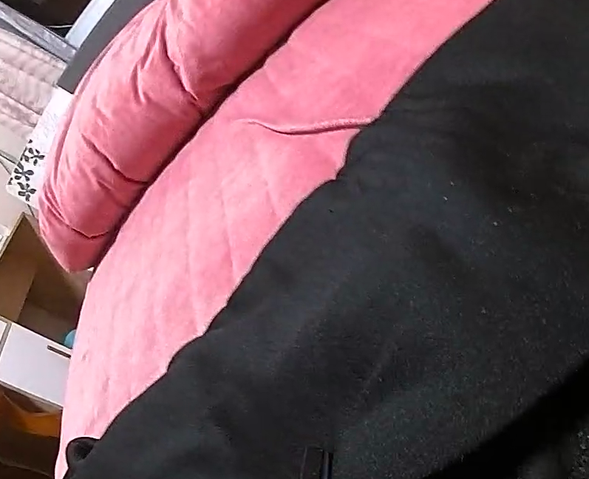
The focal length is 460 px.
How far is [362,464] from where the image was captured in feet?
0.307

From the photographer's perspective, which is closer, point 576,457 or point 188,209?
point 576,457

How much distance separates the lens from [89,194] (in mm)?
700

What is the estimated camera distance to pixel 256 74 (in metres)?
0.613

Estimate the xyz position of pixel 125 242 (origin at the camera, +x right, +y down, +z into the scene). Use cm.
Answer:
(-25.8, -0.4, 66.3)

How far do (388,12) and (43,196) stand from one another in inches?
24.99

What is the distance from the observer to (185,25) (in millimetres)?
587

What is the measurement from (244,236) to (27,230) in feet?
7.038

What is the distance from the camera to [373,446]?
0.314 feet

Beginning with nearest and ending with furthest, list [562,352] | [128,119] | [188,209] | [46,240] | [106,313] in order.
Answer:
[562,352] → [188,209] → [106,313] → [128,119] → [46,240]

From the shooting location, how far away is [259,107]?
486 millimetres

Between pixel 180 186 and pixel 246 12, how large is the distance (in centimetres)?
25.6

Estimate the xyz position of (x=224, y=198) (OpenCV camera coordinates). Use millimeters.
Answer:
(-63, -38, 406)

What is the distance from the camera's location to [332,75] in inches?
14.92

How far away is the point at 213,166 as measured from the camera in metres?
0.490

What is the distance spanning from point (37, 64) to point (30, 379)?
49.83 inches

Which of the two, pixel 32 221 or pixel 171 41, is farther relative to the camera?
pixel 32 221

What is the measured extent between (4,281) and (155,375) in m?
1.941

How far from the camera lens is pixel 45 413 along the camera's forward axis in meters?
1.356

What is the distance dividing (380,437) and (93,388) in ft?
1.521

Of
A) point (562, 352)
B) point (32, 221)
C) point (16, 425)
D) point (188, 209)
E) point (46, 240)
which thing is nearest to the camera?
point (562, 352)

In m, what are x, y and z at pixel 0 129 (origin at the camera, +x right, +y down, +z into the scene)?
(-1.375, -0.593, 1.777)

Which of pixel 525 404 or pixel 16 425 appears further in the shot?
pixel 16 425
